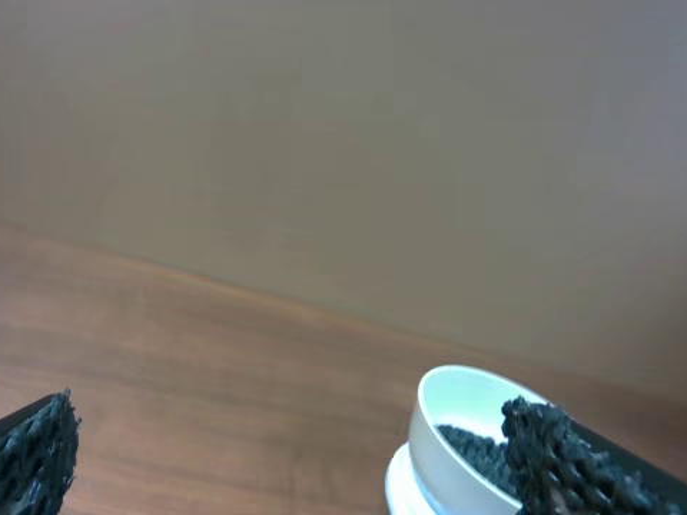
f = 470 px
Estimate depth: pixel (x=40, y=146). (Unit: cm)
Answer:
Its depth is about 53.8 cm.
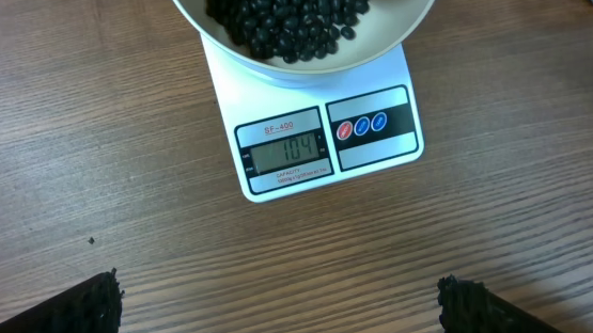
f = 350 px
Estimate depth: pixel (x=583, y=226). (Unit: cm)
Answer:
Its depth is about 31.6 cm.
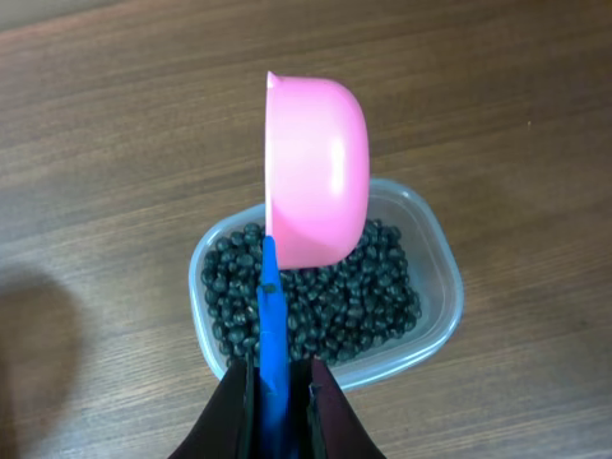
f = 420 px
Estimate depth: pixel (x=116, y=105). (Unit: cm)
Answer:
Its depth is about 37.2 cm.
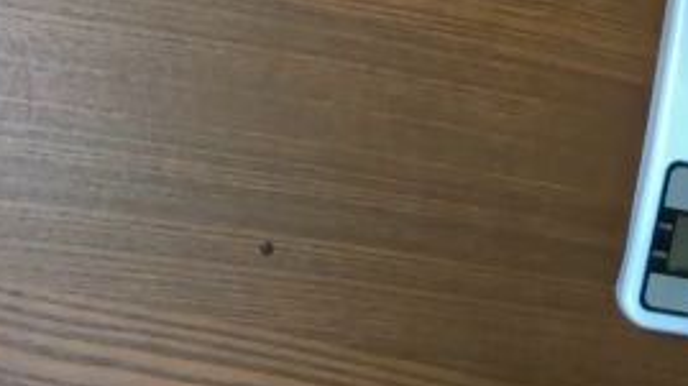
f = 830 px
Estimate depth: pixel (x=535, y=305). (Unit: cm)
Answer:
Its depth is about 30.4 cm.
